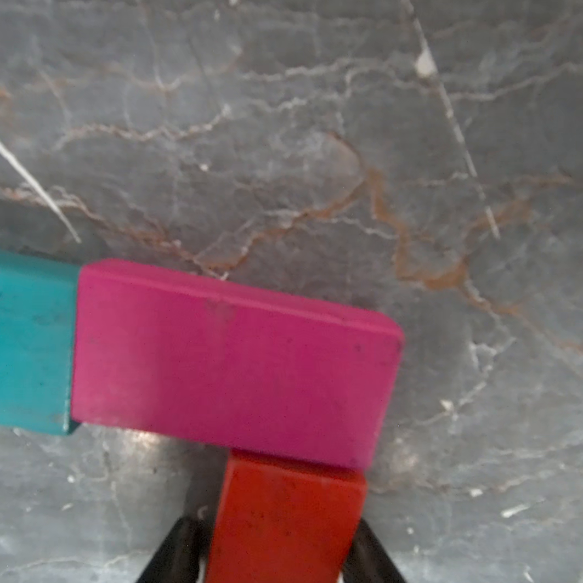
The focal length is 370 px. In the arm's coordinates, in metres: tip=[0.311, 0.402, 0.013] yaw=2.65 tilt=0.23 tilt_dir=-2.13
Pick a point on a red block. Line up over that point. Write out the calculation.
Red block: pixel (282, 540)
Going straight down, the gripper lands at: (281, 533)
Offset right in the picture ≈ 0.001 m
Offset up in the picture ≈ 0.012 m
Picture right, in the arm's axes = (cos(yaw), sin(yaw)) = (cos(2.65), sin(2.65)) = (-0.882, 0.472)
Picture up, in the arm's axes = (-sin(yaw), cos(yaw)) = (-0.472, -0.882)
Move = offset right * picture right + offset up * picture up = 0.001 * (-0.882, 0.472) + 0.012 * (-0.472, -0.882) = (-0.007, -0.010) m
Goal = tip + move = (0.311, 0.402) + (-0.007, -0.010) = (0.304, 0.392) m
Length of the move = sqrt((-0.007)^2 + (-0.010)^2) = 0.012 m
Lined up already (within 0.02 m)? 0.012 < 0.02, so yes
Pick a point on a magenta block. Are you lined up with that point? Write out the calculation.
Magenta block: pixel (231, 362)
Going straight down, the gripper lands at: (281, 533)
Offset right in the picture ≈ -0.010 m
Offset up in the picture ≈ 0.048 m
Picture right, in the arm's axes = (cos(yaw), sin(yaw)) = (cos(2.65), sin(2.65)) = (-0.882, 0.472)
Picture up, in the arm's axes = (-sin(yaw), cos(yaw)) = (-0.472, -0.882)
Move = offset right * picture right + offset up * picture up = -0.010 * (-0.882, 0.472) + 0.048 * (-0.472, -0.882) = (-0.014, -0.047) m
Goal = tip + move = (0.311, 0.402) + (-0.014, -0.047) = (0.297, 0.355) m
Length of the move = sqrt((-0.014)^2 + (-0.047)^2) = 0.049 m
Lined up (within 0.02 m)? 0.049 >= 0.02, so no
